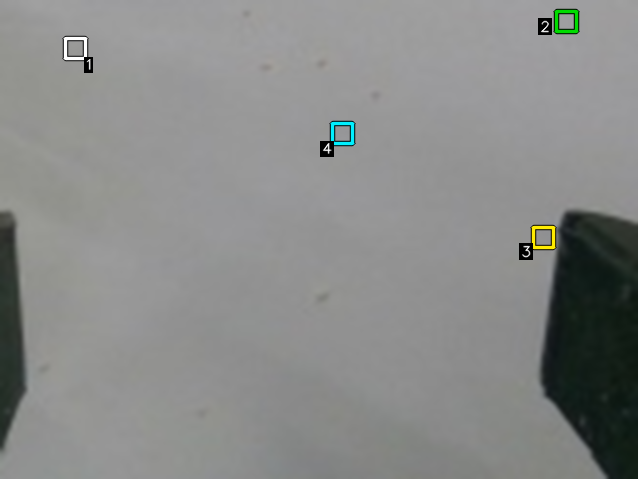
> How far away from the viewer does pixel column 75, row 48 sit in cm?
22.9cm
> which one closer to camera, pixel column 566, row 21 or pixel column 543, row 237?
pixel column 543, row 237
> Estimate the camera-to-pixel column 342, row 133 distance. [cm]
20.4cm
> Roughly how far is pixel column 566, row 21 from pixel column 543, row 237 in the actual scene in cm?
7.0cm
